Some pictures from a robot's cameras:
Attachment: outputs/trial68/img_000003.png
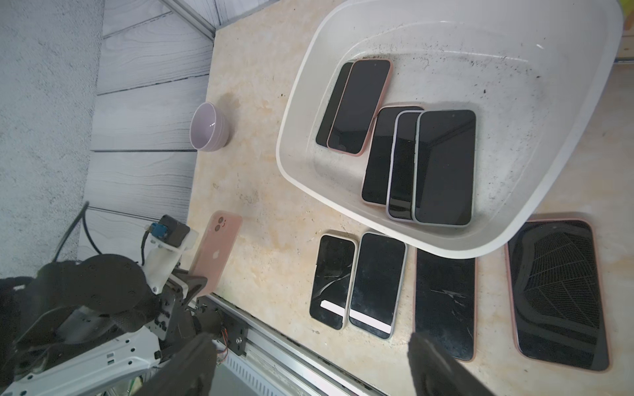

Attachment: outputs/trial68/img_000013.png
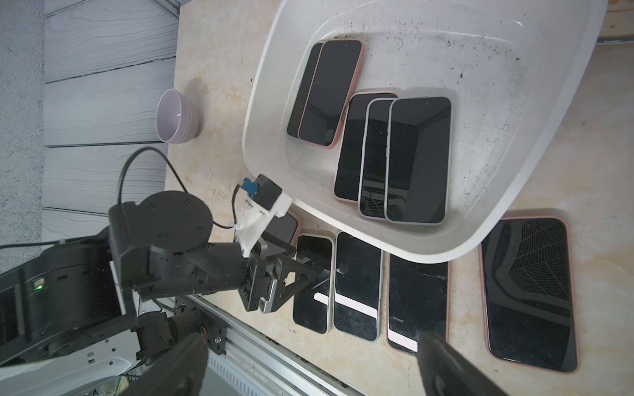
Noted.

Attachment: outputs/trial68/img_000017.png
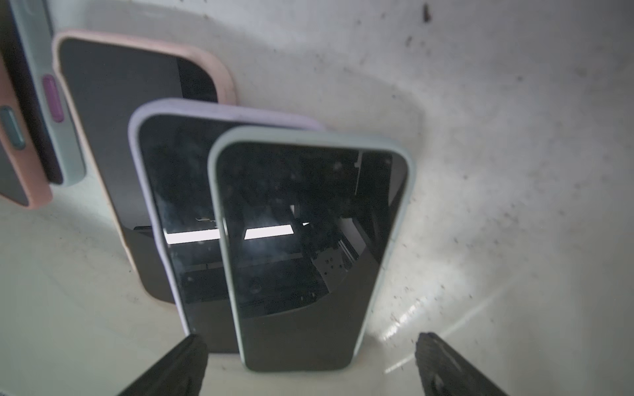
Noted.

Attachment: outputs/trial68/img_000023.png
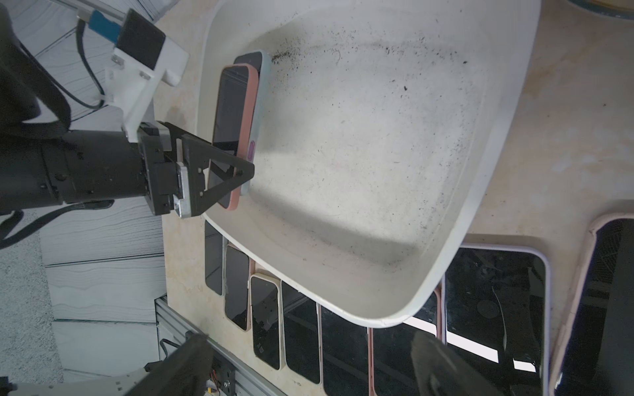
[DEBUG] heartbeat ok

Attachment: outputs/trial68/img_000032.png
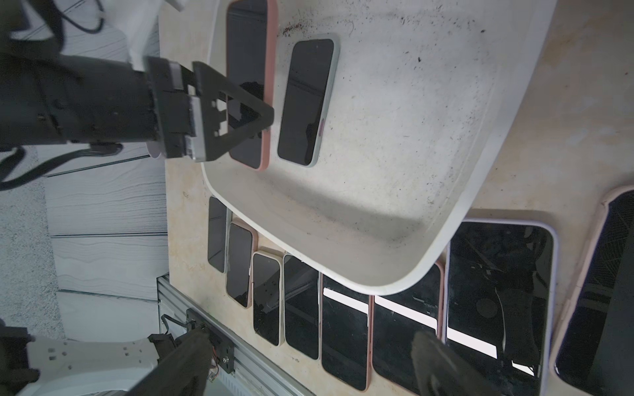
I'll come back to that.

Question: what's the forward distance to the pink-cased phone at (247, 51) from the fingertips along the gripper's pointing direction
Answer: Approx. 19.6 centimetres.

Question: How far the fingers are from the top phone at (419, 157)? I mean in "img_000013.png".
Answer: Approx. 26.1 centimetres.

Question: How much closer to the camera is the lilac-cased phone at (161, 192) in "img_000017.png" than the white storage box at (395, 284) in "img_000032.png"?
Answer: 9.1 centimetres.

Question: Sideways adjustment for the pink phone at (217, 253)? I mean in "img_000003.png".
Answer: Left: 16.5 centimetres.

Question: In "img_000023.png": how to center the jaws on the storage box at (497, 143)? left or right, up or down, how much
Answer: Right: 11.4 centimetres; up: 6.0 centimetres.

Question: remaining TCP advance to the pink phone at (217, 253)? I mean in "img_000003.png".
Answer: Approx. 24.2 centimetres.

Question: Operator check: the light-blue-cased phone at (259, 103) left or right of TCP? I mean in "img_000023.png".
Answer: Left.

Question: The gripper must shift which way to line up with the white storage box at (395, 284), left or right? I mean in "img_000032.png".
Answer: Right.

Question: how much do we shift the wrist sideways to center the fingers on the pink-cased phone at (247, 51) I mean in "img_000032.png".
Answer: Left: 6.7 centimetres.

